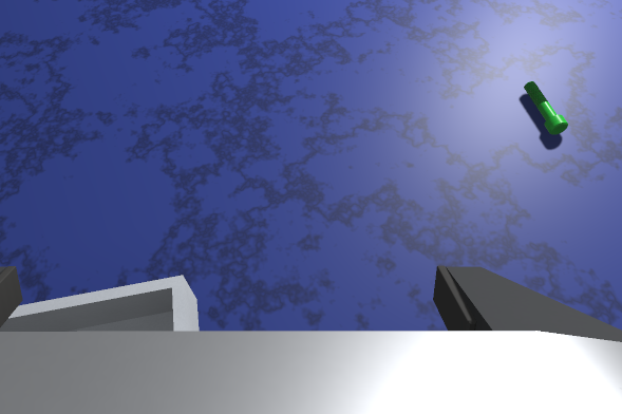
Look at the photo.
- fingertip distance (the bolt): 8.7 inches.
- hand lateral shift for the point at (567, 82): Right 6.5 inches.
- fingers to the point at (34, 124) forward along the tool axis: 7.5 inches.
- L/R of the point at (548, 131) w.r.t. gripper: Right.
- left or right from the gripper to the point at (34, 124): Left.
- end effector approach distance the point at (567, 82): 7.5 inches.
